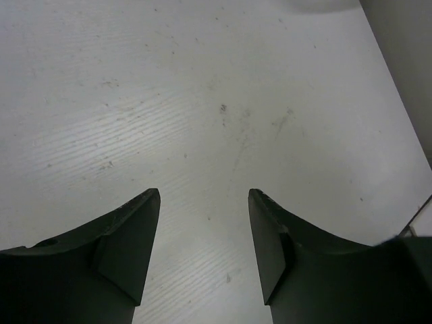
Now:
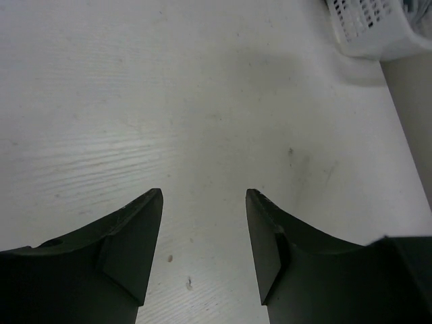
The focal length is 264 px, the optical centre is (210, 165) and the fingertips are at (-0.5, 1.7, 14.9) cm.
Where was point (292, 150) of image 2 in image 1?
[225, 107]
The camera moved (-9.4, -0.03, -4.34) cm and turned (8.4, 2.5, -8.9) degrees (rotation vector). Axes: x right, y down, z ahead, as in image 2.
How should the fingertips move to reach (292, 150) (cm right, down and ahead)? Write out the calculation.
In image 1: (225, 107)
Lens distortion: small
Corrected for the turn = (225, 107) rotated by (-8.4, -2.5, 8.9) degrees = (219, 149)
Disparity in x = 219 − 292 = -73 px
Pixels from centre = 219 − 210 = 9 px
Depth = (focal length × move right − pixels from centre × move ahead) / disparity = (264 × (-9.4) − 9 × (-4.34)) / (-73) = (-2481.6 − (-39.06)) / (-73) = -2442.54 / (-73) = 33.5 cm
Right of the camera = (x − centre x) × depth / focal length = (292 − 210) × 33.5 / 264 = 10.4 cm
Down from the camera = (y − centre y) × depth / focal length = (150 − 165) × 33.5 / 264 = -1.9 cm
Offset = (right, down, depth) − fingertips = (10.4, -1.9, 33.5) − (-0.5, 1.7, 14.9) = (10.9, -3.6, 18.6) cm
Between the fingers? no
